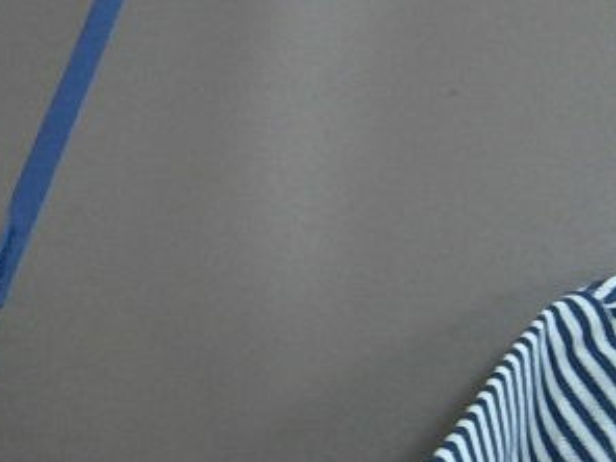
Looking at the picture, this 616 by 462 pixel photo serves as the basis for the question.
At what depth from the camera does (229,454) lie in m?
0.26

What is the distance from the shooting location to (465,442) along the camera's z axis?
231mm

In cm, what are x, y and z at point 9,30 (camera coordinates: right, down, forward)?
(-10.1, -6.8, 32.5)

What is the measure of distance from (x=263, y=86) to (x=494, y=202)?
8.3 centimetres

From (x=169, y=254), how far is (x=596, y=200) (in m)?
0.14

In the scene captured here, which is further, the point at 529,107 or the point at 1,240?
the point at 529,107

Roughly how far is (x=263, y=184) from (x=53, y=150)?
0.220 ft

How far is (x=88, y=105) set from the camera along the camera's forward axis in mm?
312

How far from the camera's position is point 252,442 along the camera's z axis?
260 mm

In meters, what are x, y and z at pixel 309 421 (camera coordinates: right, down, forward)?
(0.000, 0.053, 0.266)

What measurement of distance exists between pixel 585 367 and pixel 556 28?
0.439 feet

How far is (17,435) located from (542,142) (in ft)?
0.62

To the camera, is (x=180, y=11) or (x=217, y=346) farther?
(x=180, y=11)

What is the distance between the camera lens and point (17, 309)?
272 mm

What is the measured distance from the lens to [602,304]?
0.28 m

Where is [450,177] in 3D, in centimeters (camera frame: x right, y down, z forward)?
(4.4, -1.6, 31.4)

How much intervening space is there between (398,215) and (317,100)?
1.94 inches

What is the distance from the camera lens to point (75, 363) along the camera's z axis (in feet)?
0.87

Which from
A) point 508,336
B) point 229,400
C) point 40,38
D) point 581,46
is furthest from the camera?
point 581,46

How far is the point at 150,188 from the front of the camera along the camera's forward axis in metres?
0.30

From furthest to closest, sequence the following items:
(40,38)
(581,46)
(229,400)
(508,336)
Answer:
(581,46) → (40,38) → (508,336) → (229,400)

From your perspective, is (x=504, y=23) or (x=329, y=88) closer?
(x=329, y=88)

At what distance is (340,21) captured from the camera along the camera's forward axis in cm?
34.2
